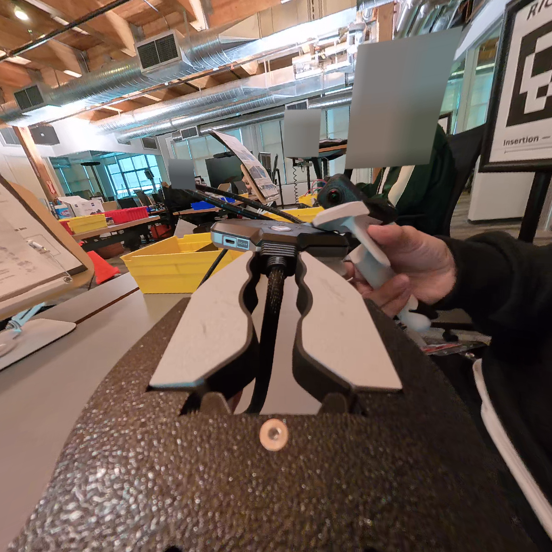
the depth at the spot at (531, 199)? Close to 48.7 cm.
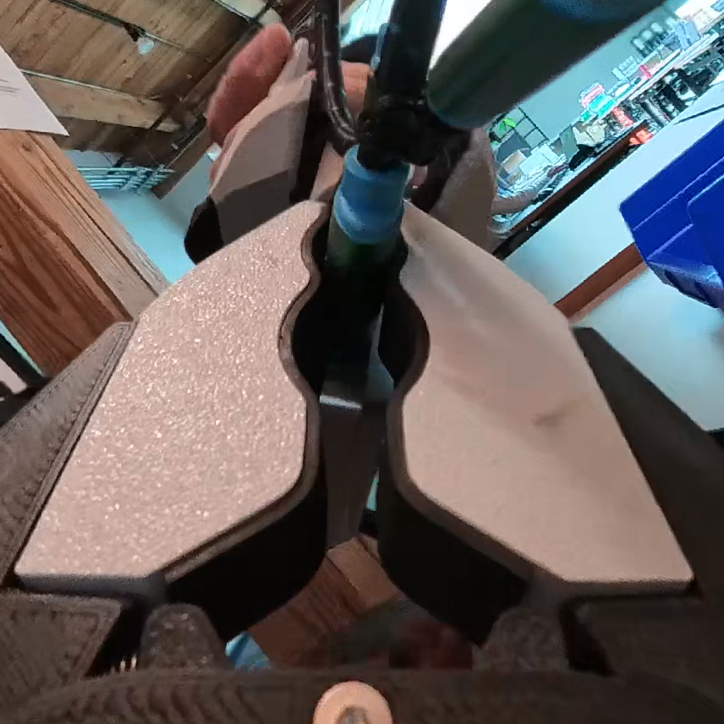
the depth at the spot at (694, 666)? Close to 6.3 cm.
